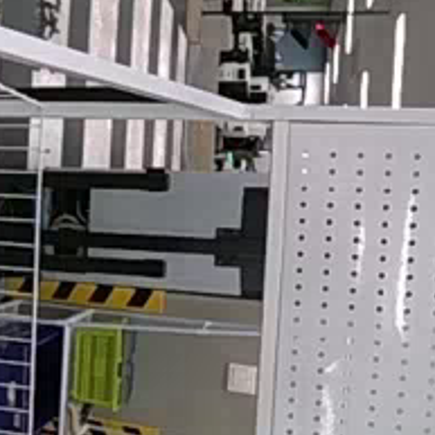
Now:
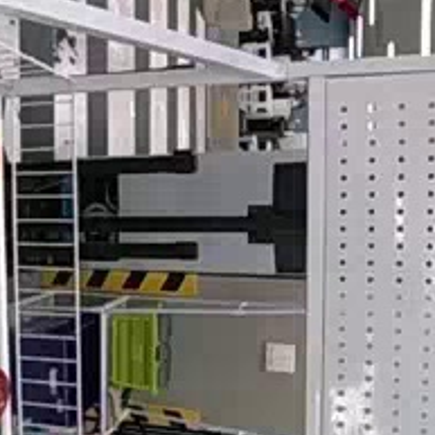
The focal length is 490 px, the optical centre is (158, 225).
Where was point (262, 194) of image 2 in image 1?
[231, 218]
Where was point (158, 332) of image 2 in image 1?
[122, 348]
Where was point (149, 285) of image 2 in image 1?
[116, 299]
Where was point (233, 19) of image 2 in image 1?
[215, 37]
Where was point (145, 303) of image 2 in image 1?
[110, 317]
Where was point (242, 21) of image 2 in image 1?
[223, 40]
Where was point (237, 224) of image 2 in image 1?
[205, 246]
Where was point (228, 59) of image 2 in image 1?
[201, 101]
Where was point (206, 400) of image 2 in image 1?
[167, 418]
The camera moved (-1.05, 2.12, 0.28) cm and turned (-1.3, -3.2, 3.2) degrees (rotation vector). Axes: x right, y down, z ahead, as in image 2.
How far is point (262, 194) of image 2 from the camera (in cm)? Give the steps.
In image 1: (231, 218)
Lens distortion: small
Corrected for the turn = (231, 218) rotated by (1.3, 3.2, -3.2) degrees = (258, 202)
Parallax in y = 202 - 194 = 8 px, too small to triangulate
Depth by eye ≈ 213.6 cm
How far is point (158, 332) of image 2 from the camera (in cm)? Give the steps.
In image 1: (122, 348)
Lens distortion: small
Corrected for the turn = (122, 348) rotated by (1.3, 3.2, -3.2) degrees = (156, 337)
Parallax in y = 337 - 332 = 5 px, too small to triangulate
Depth by eye ≈ 200.2 cm
